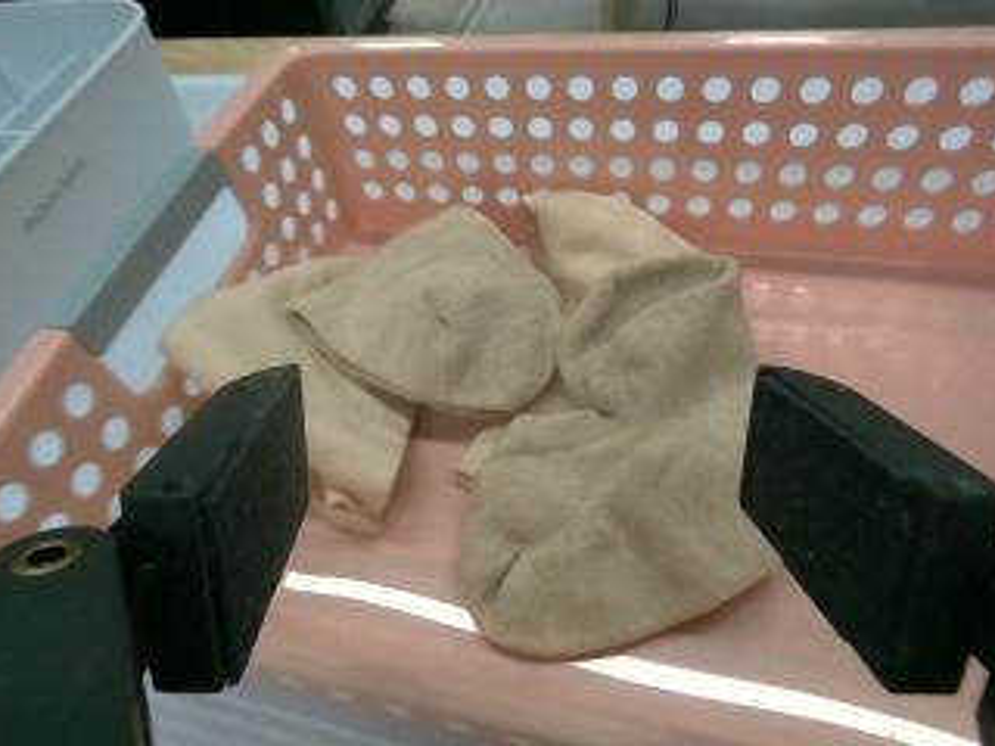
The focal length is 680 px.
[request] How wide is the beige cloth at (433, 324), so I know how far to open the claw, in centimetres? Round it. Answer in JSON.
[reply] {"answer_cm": 7}
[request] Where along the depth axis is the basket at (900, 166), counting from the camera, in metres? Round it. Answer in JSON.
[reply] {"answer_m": 0.23}
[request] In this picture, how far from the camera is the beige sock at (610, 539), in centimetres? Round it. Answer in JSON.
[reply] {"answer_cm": 18}
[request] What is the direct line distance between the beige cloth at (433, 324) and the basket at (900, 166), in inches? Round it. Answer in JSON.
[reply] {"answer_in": 7}
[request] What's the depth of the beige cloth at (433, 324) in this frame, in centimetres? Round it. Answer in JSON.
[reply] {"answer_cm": 22}
